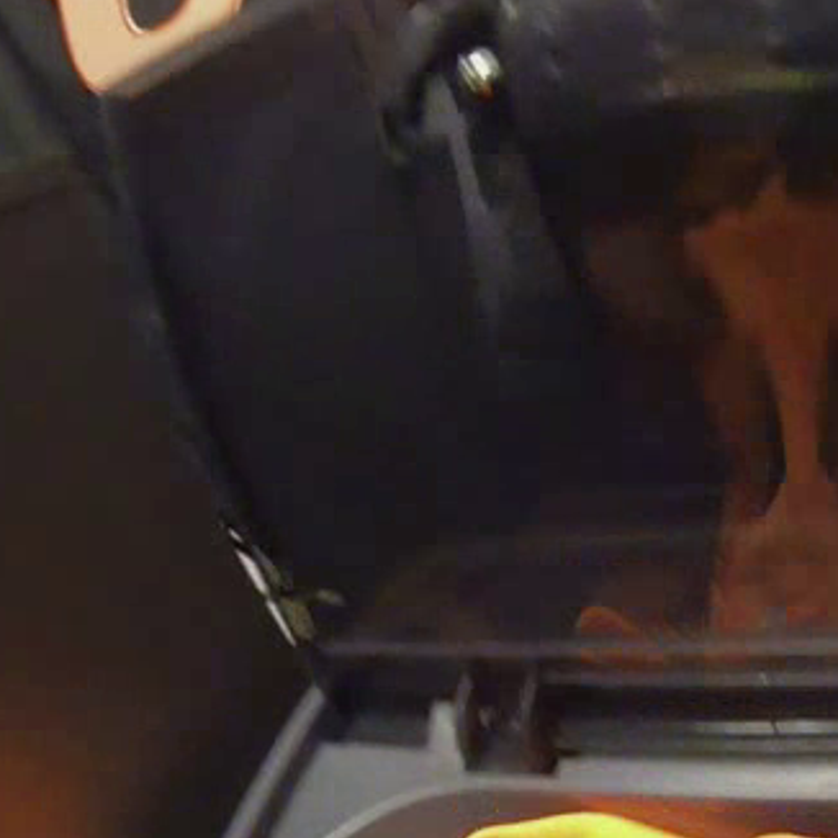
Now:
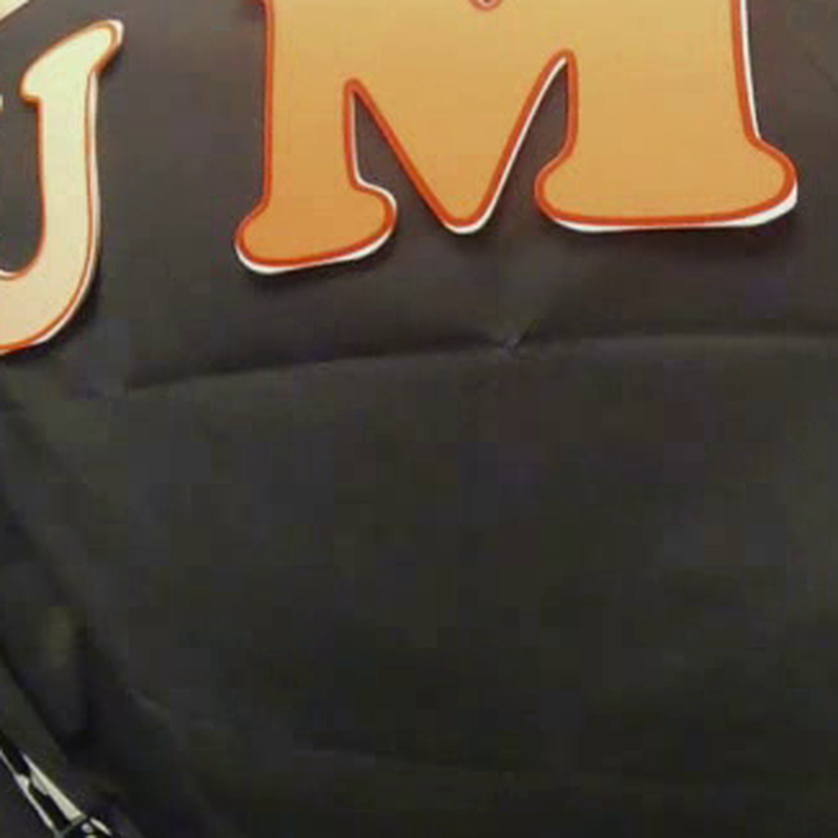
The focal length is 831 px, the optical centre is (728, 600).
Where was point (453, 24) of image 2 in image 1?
out of view
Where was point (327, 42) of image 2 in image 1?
out of view
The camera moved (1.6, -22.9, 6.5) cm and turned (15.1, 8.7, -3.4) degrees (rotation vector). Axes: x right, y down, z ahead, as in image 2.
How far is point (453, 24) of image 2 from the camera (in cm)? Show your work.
Same point in image 1: out of view, so can't triangulate
Estimated depth ≈ 38.2 cm
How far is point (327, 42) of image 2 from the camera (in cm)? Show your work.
Same point in image 1: out of view, so can't triangulate
Estimated depth ≈ 38.0 cm
